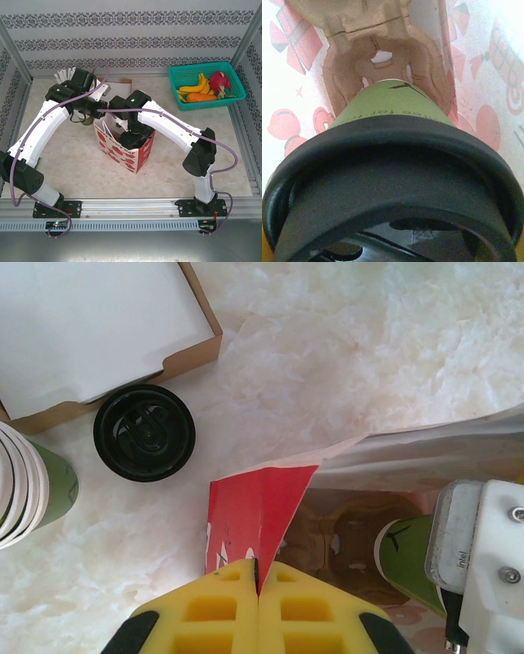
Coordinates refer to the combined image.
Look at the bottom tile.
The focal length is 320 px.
gripper to the open cardboard box at pixel (98, 328): go left or go right?
Answer:
Left
What is the projected distance from the fingertips to the open cardboard box at pixel (98, 328) along the approach direction?
Answer:
254 mm
Say how far the tool tip is from the brown cardboard cup carrier at pixel (343, 535).
Answer:
254 mm
